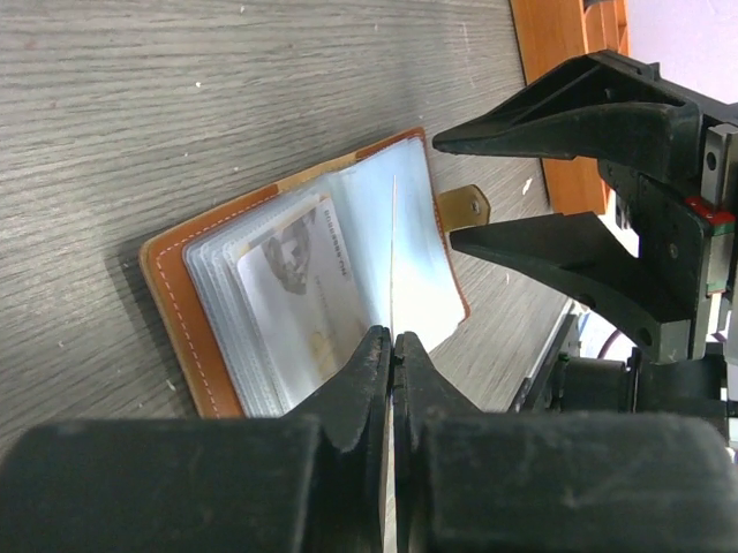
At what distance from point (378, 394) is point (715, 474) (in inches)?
2.61

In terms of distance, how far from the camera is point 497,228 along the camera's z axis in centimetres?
25.1

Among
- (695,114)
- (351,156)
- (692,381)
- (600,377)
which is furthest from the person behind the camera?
(600,377)

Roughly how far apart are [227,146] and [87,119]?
4.1cm

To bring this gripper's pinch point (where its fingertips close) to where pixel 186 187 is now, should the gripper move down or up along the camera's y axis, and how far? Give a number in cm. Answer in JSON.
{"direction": "up", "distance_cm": 4.4}

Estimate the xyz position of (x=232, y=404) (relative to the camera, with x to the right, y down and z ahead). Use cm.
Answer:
(-3.9, 3.7, 14.4)

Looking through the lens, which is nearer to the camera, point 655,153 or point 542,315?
point 655,153

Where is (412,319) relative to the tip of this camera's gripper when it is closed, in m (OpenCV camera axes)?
(0.012, -0.001, 0.060)

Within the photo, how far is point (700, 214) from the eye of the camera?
0.525 ft

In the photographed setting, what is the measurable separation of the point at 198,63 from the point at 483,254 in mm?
152

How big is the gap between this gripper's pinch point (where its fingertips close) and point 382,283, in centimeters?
4.3

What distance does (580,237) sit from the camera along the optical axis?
0.751 feet

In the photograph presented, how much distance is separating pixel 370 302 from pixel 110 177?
0.092 metres

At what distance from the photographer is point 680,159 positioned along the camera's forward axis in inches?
5.93

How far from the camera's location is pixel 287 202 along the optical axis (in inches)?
6.11

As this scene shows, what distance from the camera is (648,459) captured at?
31mm

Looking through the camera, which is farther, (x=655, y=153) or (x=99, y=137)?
(x=655, y=153)

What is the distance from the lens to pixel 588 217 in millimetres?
241

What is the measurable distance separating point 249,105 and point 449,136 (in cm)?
10.1

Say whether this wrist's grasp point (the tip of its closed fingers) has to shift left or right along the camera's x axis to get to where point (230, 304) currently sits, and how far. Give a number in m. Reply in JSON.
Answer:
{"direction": "left", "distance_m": 0.043}

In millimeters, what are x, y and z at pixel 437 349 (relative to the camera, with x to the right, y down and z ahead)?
(39, 41, 276)

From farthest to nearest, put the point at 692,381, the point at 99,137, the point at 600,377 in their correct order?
the point at 600,377, the point at 692,381, the point at 99,137

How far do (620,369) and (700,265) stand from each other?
31.1cm

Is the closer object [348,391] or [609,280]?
[348,391]

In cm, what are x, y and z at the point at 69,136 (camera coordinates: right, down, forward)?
(-6.8, -3.2, 11.7)

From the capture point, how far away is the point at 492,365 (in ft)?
1.152

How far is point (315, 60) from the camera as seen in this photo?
18.7 centimetres
